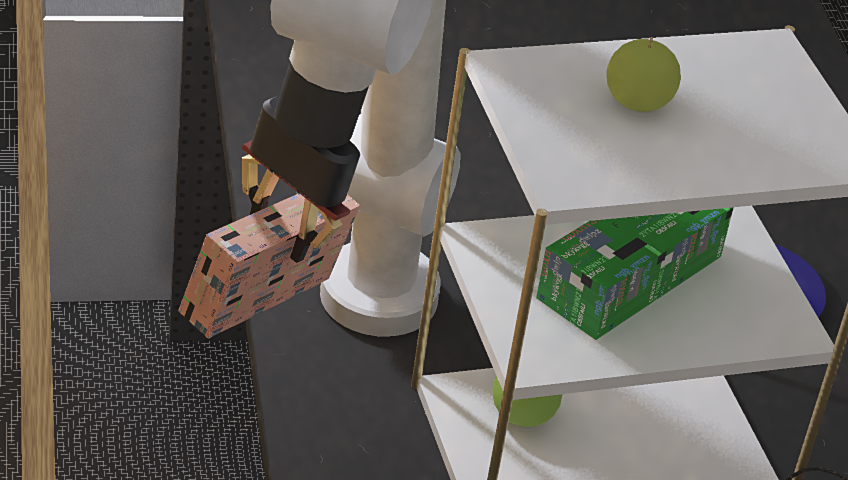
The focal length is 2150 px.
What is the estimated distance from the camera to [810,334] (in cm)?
204.9

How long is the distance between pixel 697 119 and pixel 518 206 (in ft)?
1.930

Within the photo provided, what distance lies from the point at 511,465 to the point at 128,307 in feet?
4.714

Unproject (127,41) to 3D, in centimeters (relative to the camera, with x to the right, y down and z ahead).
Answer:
(-43.5, -29.1, 315.7)

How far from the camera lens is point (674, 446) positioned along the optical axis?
221.0 centimetres

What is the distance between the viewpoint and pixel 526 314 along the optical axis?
6.175 ft

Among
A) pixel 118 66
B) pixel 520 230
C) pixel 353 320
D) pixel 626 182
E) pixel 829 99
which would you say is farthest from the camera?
pixel 118 66

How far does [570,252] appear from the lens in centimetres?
200.1

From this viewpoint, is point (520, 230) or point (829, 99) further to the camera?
point (520, 230)

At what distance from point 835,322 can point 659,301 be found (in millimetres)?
422

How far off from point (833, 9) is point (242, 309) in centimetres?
269.0

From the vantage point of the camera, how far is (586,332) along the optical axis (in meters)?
2.013

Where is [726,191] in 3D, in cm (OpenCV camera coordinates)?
(26.2, -4.2, 186.3)

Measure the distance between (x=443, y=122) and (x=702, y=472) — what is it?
24.81 inches

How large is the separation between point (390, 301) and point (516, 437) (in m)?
0.217

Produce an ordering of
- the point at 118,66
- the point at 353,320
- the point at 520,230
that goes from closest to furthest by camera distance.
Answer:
the point at 520,230 → the point at 353,320 → the point at 118,66

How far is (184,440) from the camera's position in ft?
10.714

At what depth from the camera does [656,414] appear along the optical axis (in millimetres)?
2243

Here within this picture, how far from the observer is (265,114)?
1898 mm

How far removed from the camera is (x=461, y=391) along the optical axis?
2.238 m

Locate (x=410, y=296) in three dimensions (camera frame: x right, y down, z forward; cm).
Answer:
(-1.5, 6.1, 231.3)

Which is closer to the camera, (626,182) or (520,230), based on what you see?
(626,182)

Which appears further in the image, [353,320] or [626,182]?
[353,320]
